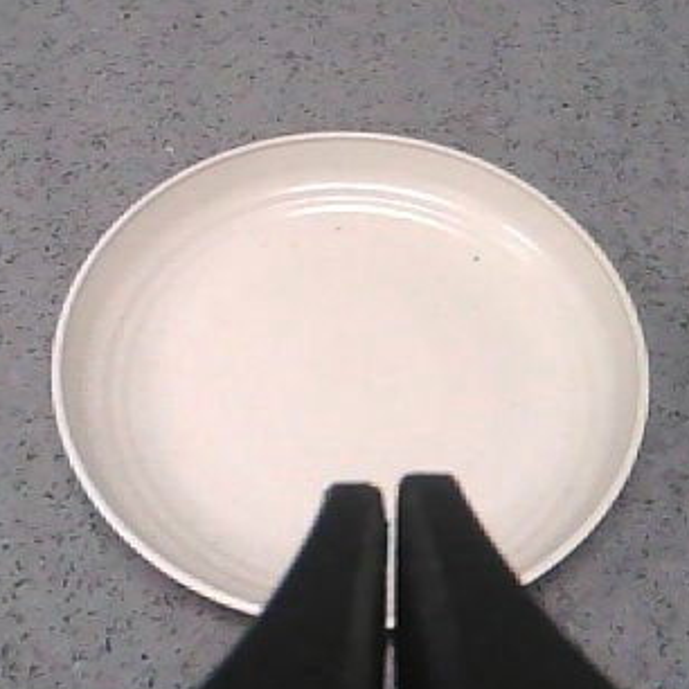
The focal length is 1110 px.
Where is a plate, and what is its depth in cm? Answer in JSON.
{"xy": [329, 307], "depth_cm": 40.3}
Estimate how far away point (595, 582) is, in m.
0.35
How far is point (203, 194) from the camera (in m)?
0.41
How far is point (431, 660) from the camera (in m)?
0.09
